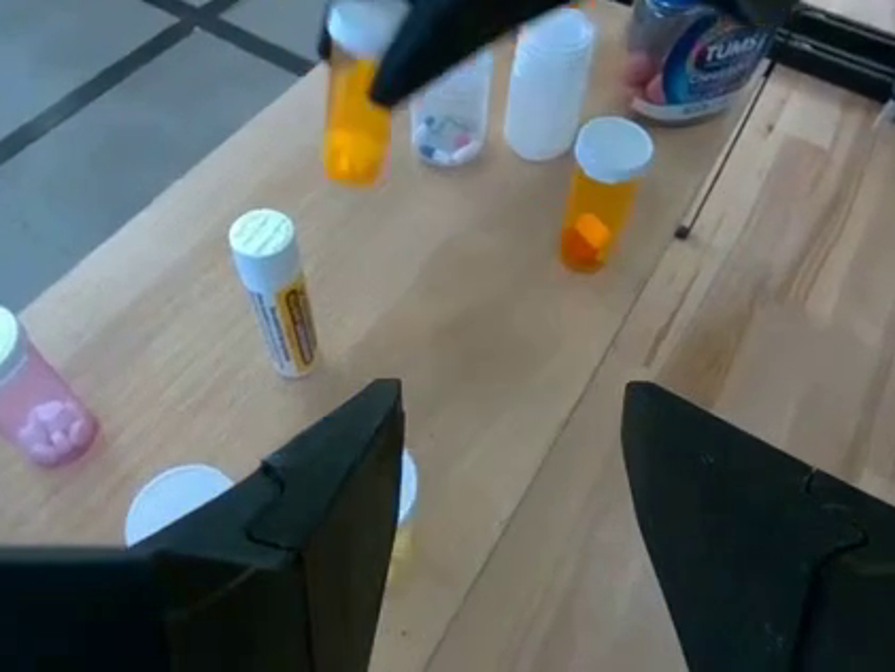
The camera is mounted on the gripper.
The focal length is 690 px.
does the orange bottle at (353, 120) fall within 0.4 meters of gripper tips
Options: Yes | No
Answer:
Yes
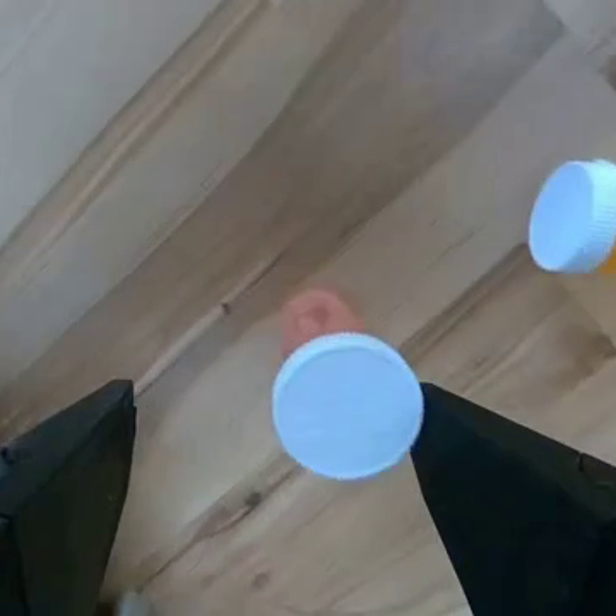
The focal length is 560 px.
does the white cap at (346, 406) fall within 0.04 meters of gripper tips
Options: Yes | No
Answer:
Yes
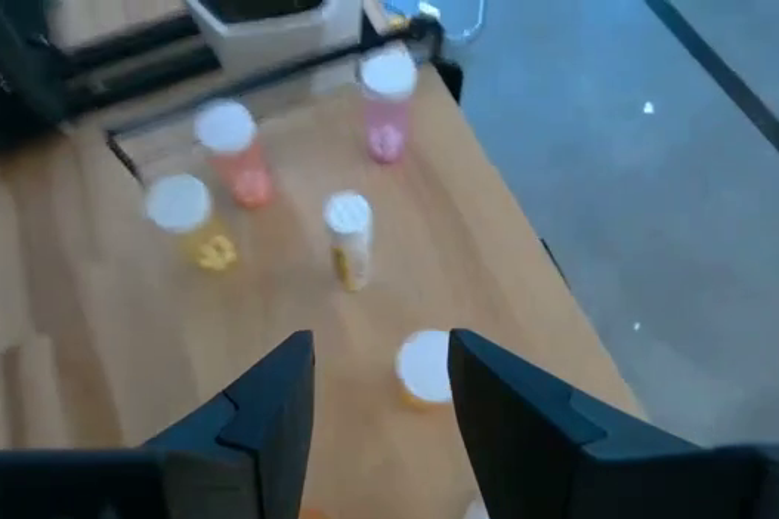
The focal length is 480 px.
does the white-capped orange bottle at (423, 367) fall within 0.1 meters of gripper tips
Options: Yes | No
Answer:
Yes
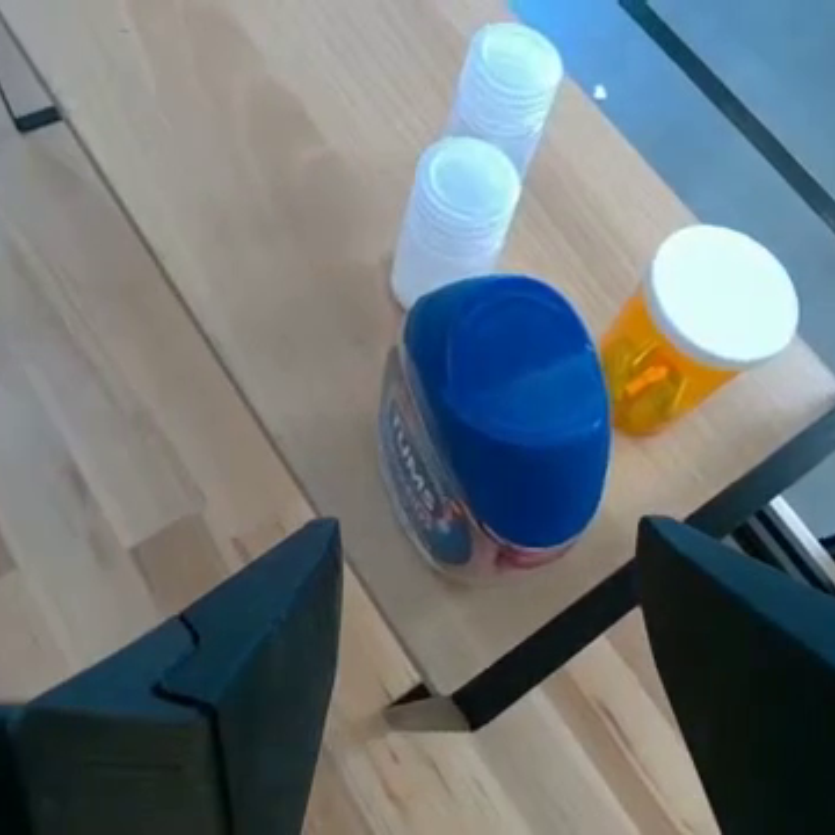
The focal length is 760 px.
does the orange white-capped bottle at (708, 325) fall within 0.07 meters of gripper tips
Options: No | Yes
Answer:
No
